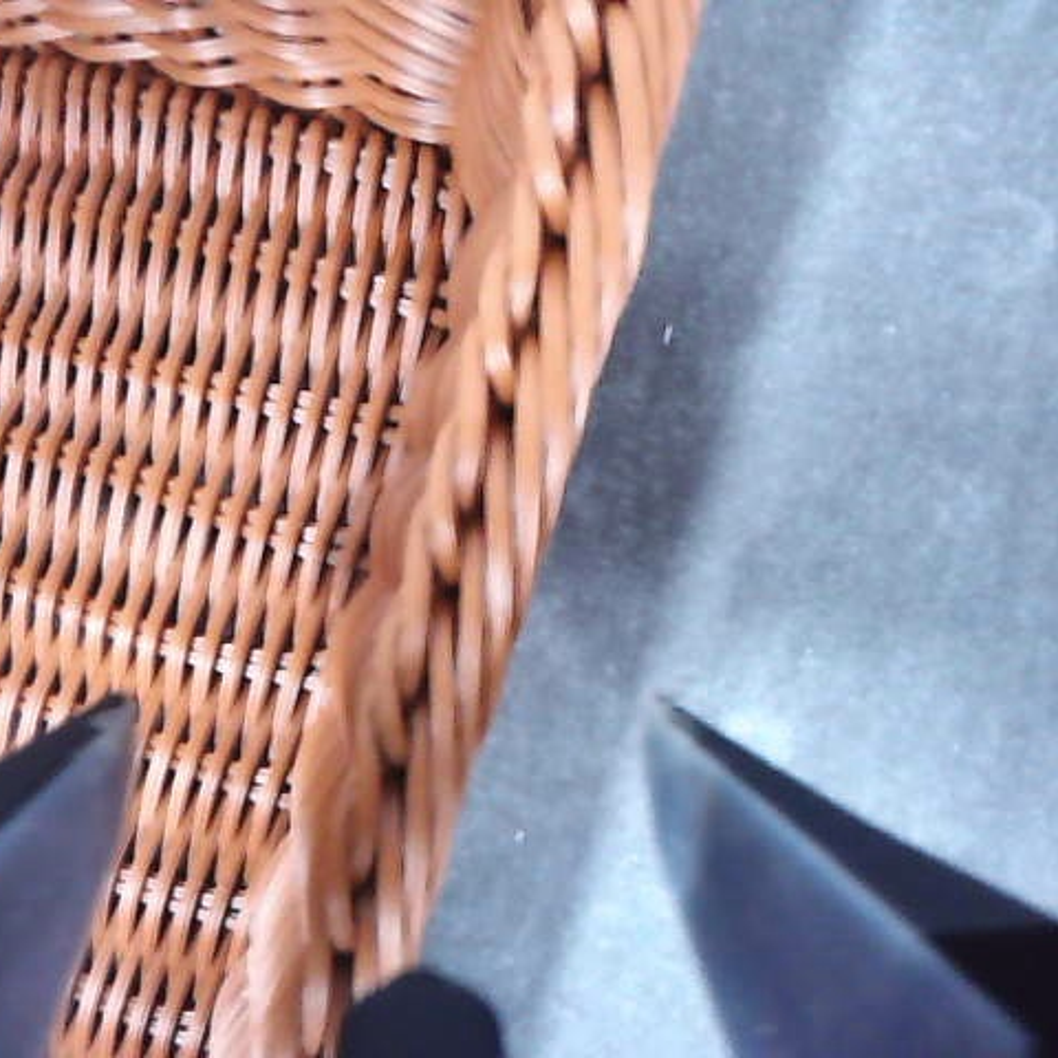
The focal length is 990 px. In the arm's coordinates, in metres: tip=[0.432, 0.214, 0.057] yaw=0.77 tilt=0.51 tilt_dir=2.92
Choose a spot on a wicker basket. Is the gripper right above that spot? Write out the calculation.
Wicker basket: pixel (148, 342)
Spot straight below the gripper: (406, 717)
Error right in the picture ≈ -0.054 m
Error up in the picture ≈ 0.059 m
Picture right, in the arm's axes = (cos(yaw), sin(yaw)) = (cos(0.77), sin(0.77)) = (0.718, 0.696)
Picture up, in the arm's axes = (-sin(yaw), cos(yaw)) = (-0.696, 0.718)
Move = error right · picture right + error up · picture up = -0.054 · (0.718, 0.696) + 0.059 · (-0.696, 0.718) = (-0.080, 0.005) m
Goal = tip + move = (0.432, 0.214) + (-0.080, 0.005) = (0.352, 0.219) m
Distance to move = √((-0.080)² + 0.005²) = 0.080 m
Lined up (within 0.02 m)? 0.080 ≥ 0.02, so no
